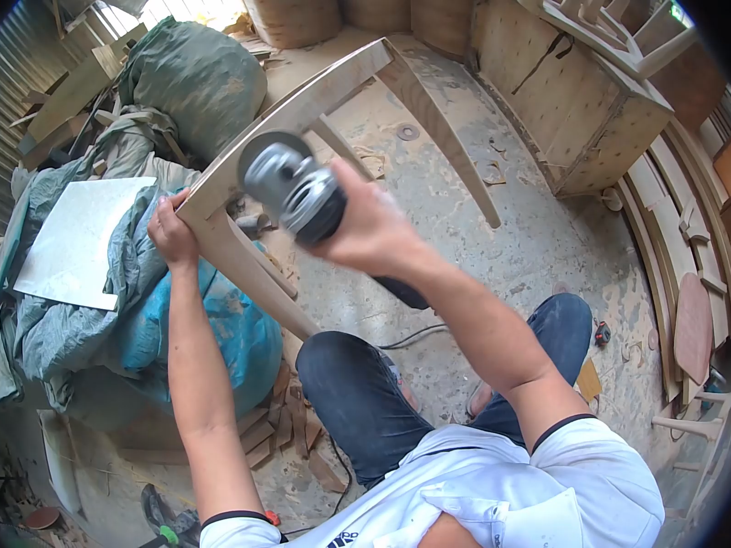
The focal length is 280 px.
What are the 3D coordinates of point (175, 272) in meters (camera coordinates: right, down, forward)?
(-0.258, -0.003, 0.320)

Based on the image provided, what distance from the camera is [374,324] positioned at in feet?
2.769

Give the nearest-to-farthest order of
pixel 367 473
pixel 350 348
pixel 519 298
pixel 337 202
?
pixel 337 202 → pixel 350 348 → pixel 367 473 → pixel 519 298

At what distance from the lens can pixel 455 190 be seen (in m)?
0.977

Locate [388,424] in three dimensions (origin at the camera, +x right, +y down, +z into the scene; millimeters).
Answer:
(41, 250, 420)

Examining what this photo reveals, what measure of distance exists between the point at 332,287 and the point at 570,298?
68.1 centimetres

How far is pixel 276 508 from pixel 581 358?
1.000 m

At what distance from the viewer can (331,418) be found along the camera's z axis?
1.291 ft

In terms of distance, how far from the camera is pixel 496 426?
0.468 meters

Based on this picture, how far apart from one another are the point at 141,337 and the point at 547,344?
0.769 meters

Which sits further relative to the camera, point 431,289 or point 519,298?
point 519,298

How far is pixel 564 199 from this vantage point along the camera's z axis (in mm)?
937

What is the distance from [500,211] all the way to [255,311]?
0.890 meters

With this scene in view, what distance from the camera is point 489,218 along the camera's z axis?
55.7cm

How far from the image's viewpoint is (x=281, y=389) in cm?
75.1

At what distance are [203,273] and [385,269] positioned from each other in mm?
486

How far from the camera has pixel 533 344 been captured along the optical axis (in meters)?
0.268

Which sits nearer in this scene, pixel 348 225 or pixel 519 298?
pixel 348 225

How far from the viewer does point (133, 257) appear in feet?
1.355

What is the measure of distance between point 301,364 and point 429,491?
257 mm

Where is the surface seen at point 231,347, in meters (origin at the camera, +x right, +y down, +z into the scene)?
(-0.290, 0.160, 0.547)

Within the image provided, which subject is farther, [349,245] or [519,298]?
[519,298]

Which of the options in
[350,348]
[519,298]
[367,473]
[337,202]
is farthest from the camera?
[519,298]
